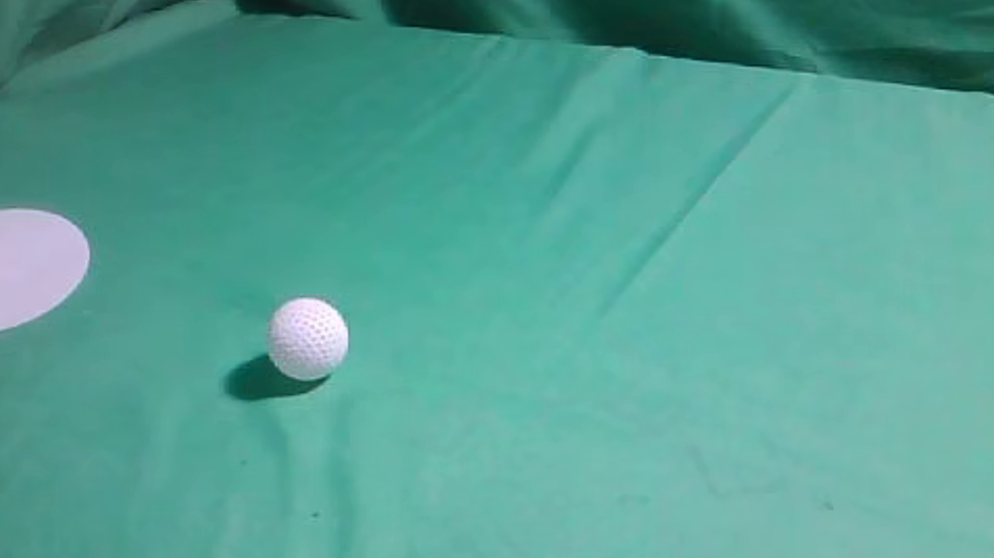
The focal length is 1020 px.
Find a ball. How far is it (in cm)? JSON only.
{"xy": [307, 330], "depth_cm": 49.8}
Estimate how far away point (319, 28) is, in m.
0.904
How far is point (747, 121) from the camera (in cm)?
65.4
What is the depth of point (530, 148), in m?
0.674
